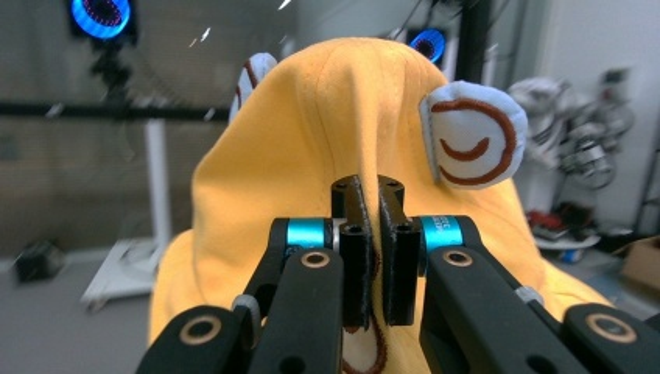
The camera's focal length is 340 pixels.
1. depth of point <621, 145>
(Unit: metres) Digits only.
2.68
2. How far would I have to move to get from point <621, 145> to point <354, 262> in a straight line, in metres? Digits only.
3.50
3. At what distance from the camera does point <128, 243> appear, in metres? Digits only.
2.25
4. How far into the scene is point <629, 139>, counting from the camera, in metres? Digits only.
2.63
5. Is point <604, 59> or is point <77, 169> the farther one from the camera?
point <604, 59>
6. Which sits further from the lens, point <601, 167> or point <354, 262>?
point <601, 167>
